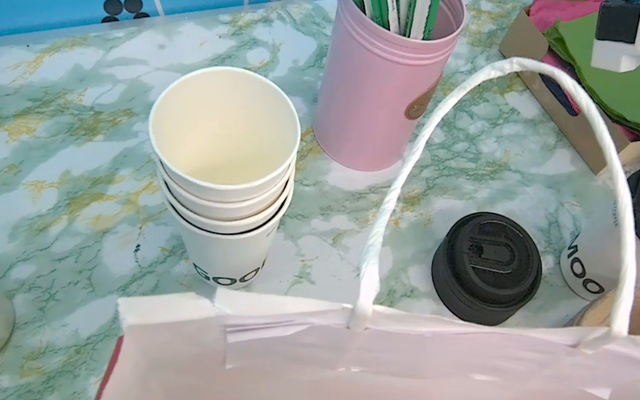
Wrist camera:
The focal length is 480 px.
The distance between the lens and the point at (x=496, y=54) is 63.2 cm.
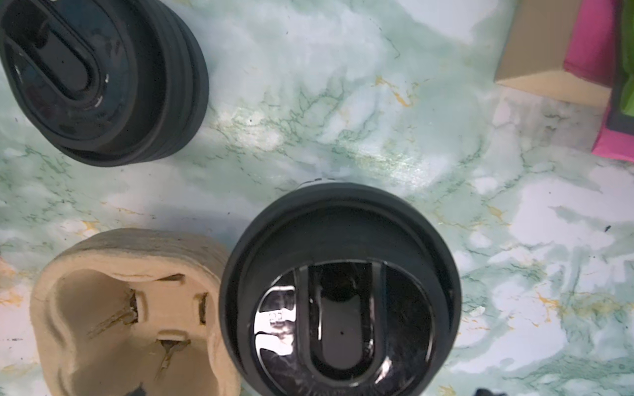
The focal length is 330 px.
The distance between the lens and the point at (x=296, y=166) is 21.8 cm.
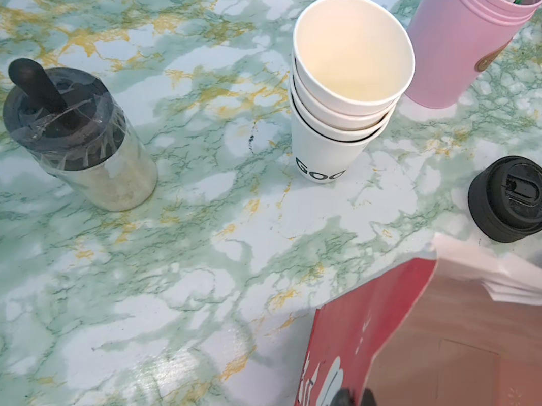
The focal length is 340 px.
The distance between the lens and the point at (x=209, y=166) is 37.8 cm.
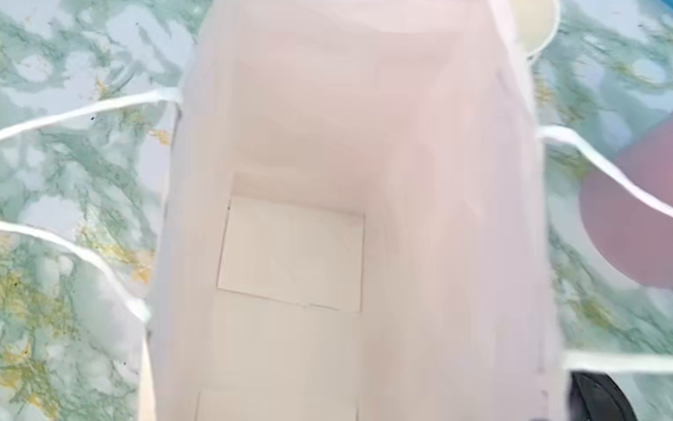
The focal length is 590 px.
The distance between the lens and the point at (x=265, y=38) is 28.3 cm.
